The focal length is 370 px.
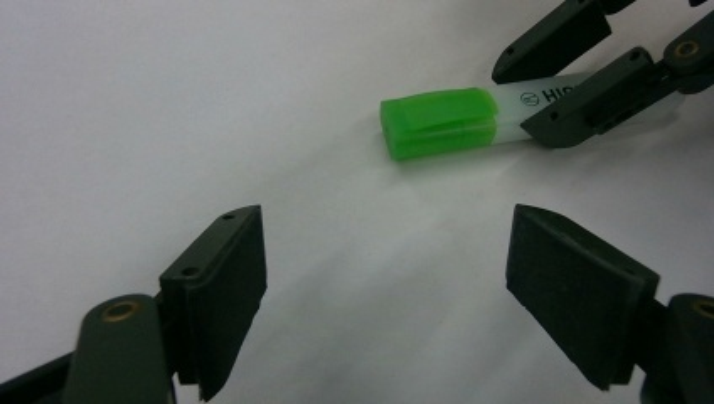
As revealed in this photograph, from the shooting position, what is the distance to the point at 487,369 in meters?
0.118

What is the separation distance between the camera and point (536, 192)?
14.9cm

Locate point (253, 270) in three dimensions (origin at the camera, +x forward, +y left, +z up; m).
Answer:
(0.085, 0.024, -0.016)

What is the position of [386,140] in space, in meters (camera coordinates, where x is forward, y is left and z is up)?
(0.157, -0.012, 0.026)

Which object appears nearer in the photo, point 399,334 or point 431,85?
point 399,334

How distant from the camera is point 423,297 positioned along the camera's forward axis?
0.129m

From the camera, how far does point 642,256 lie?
136 millimetres

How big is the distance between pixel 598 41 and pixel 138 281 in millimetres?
208

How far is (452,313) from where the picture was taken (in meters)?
0.126

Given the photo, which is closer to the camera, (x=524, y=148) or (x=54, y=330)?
(x=54, y=330)

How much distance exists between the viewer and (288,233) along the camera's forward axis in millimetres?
140

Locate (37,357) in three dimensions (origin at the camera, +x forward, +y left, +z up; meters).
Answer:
(0.119, 0.104, -0.051)

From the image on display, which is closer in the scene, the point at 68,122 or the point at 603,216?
the point at 603,216

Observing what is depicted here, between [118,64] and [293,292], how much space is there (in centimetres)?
15.0

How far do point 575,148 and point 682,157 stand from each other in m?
0.046

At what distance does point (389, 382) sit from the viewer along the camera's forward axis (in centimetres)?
11.6

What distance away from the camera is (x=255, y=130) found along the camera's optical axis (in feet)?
0.536

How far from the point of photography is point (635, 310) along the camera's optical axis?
6.5 centimetres

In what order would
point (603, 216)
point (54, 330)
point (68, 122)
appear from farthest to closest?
point (68, 122) > point (603, 216) > point (54, 330)

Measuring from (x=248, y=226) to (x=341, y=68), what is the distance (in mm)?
123

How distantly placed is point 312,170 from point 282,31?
0.299 feet

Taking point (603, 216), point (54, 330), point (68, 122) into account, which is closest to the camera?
point (54, 330)

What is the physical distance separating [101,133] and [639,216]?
0.753 feet
